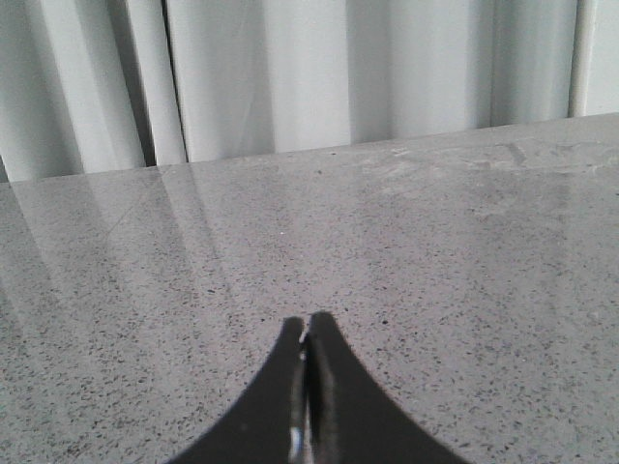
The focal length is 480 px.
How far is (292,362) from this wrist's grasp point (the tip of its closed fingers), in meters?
0.03

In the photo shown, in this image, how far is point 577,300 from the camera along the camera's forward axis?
27.9cm

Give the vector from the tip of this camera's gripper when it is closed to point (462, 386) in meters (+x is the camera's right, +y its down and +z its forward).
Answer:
(0.072, 0.047, 0.112)

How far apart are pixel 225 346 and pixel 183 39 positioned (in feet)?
1.51

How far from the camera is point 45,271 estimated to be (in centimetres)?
39.9

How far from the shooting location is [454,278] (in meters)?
0.32

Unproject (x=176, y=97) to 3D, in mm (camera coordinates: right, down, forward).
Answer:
(-175, -167, 646)

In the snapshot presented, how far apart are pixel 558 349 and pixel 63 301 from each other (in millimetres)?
322

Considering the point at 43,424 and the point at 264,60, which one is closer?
the point at 43,424

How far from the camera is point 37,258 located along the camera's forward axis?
0.43m

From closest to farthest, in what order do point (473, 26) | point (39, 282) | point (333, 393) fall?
point (333, 393)
point (39, 282)
point (473, 26)

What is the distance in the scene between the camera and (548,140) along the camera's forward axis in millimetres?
569

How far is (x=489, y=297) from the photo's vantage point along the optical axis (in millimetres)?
292

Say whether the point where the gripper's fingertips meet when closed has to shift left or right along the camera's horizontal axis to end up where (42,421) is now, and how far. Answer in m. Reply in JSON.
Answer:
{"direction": "left", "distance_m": 0.134}

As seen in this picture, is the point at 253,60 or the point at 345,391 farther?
the point at 253,60

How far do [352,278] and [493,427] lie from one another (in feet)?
0.47

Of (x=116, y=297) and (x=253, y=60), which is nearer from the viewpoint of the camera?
(x=116, y=297)

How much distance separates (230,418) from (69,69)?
67.2cm

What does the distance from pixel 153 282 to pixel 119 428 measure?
0.14 metres

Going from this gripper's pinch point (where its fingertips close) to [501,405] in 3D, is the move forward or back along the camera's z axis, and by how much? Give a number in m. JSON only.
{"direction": "forward", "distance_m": 0.099}

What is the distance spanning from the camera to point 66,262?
0.41 meters

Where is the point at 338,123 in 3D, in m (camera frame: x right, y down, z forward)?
(0.044, -0.136, 0.664)

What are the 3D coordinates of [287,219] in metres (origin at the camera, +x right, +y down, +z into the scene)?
(-0.017, -0.001, 0.441)

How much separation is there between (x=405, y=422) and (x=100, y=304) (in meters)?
0.31

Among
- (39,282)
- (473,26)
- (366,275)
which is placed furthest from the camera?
(473,26)

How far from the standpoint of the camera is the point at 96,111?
64.3 centimetres

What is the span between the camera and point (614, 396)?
0.21m
